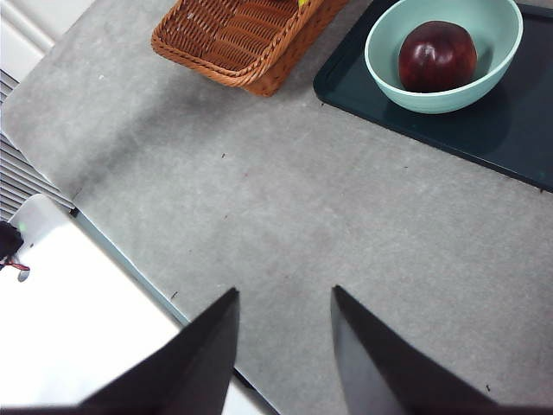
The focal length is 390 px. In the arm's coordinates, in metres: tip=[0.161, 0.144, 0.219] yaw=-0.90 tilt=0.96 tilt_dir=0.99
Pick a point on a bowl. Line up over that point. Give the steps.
Bowl: pixel (381, 61)
Spot straight below the gripper: (394, 375)
Error right in the image ≈ 0.030 m (as if seen from straight overhead; perspective puts the point's pixel left of the landing spot)
Error up in the image ≈ 0.256 m
Image right, in the arm's axes = (cos(yaw), sin(yaw)) = (cos(-0.90), sin(-0.90)) = (0.622, -0.783)
Image up, in the arm's axes = (-sin(yaw), cos(yaw)) = (0.783, 0.622)
Move = error right · image right + error up · image up = 0.030 · (0.622, -0.783) + 0.256 · (0.783, 0.622) = (0.219, 0.136) m
Target = tip + move = (0.161, 0.144) + (0.219, 0.136) = (0.380, 0.280) m
Length of the move = √(0.219² + 0.136²) = 0.258 m
Lined up already (within 0.02 m)? 0.258 ≥ 0.02, so no
